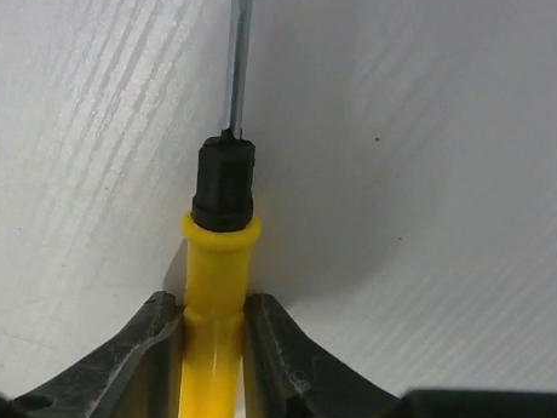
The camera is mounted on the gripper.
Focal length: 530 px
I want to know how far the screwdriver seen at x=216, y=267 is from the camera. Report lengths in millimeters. That's 124 millimeters.
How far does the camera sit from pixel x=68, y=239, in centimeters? Maybe 14 centimeters.
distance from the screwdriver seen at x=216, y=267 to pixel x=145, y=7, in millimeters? Around 60 millimeters, point to point.
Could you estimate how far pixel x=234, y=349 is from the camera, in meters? Roughly 0.14 meters from the viewpoint.
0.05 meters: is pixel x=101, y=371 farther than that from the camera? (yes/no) Yes.
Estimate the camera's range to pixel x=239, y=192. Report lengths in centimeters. Roughly 12 centimeters.
